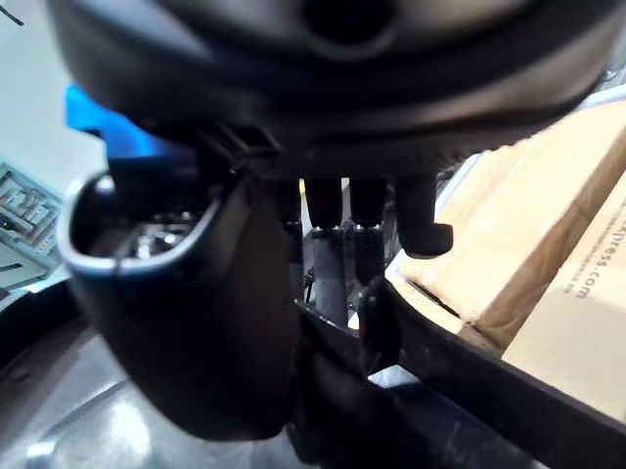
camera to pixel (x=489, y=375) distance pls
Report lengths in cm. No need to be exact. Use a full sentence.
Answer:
In this image, the depth of pixel (x=489, y=375) is roughly 7 centimeters.
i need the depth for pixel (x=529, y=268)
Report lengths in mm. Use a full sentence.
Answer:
The camera is separated from pixel (x=529, y=268) by 200 millimeters.
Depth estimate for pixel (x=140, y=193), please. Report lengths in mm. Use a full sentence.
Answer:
From the viewpoint of this photo, pixel (x=140, y=193) is 53 millimeters away.
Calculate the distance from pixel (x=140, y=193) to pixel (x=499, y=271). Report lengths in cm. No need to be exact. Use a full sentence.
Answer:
The straight-line distance between pixel (x=140, y=193) and pixel (x=499, y=271) is 23 centimeters.
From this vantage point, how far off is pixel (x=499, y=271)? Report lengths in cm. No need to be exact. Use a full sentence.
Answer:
The distance from the camera to pixel (x=499, y=271) is 21 centimeters.
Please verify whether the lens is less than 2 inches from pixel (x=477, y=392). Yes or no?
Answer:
No
